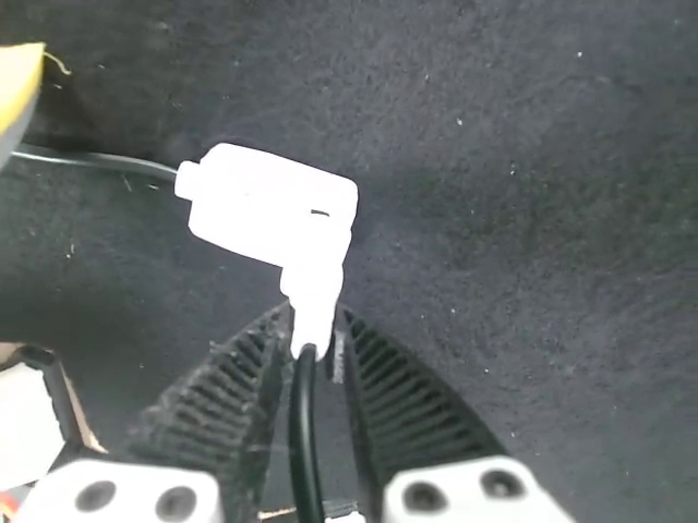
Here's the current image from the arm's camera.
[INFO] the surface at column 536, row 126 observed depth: 151 mm
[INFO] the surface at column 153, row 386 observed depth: 216 mm
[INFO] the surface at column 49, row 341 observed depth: 205 mm
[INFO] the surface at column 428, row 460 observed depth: 83 mm
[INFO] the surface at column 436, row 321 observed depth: 190 mm
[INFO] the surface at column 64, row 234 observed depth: 179 mm
